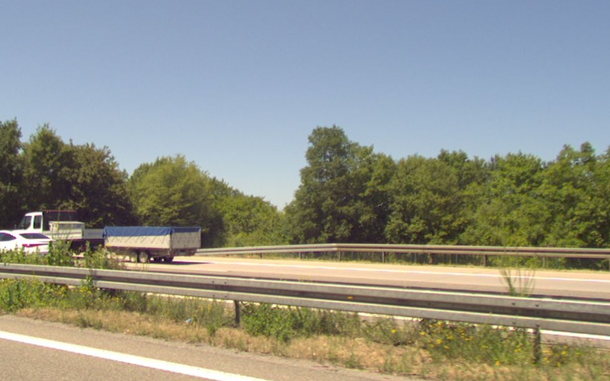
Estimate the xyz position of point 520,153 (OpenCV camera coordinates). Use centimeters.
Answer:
(2013, -337, 6791)

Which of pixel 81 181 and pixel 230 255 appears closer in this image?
pixel 230 255

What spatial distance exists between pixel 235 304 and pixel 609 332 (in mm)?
4521

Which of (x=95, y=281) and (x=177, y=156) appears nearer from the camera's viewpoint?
(x=95, y=281)

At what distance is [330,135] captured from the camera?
66.4 metres

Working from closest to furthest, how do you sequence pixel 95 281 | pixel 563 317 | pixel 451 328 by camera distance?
pixel 563 317
pixel 451 328
pixel 95 281

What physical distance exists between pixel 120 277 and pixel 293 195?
5406 cm

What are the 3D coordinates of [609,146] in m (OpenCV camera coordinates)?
(25.17, -3.52, 61.45)

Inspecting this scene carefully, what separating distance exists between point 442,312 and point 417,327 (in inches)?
29.8

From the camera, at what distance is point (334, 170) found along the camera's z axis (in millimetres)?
63632

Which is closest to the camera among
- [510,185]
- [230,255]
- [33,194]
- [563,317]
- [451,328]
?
[563,317]

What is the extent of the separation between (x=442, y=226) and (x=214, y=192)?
27445mm

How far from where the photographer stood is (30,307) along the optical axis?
10629 mm

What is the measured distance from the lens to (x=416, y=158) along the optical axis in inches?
2809

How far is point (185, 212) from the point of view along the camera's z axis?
228 feet

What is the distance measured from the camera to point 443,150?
7148cm

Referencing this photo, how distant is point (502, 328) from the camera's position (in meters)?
7.28

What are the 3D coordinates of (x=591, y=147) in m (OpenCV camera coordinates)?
(23.65, -3.44, 61.07)

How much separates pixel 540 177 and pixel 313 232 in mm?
21665

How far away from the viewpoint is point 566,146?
6319cm

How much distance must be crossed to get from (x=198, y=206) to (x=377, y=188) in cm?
2140

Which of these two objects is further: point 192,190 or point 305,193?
point 192,190

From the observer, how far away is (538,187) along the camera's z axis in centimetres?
6343
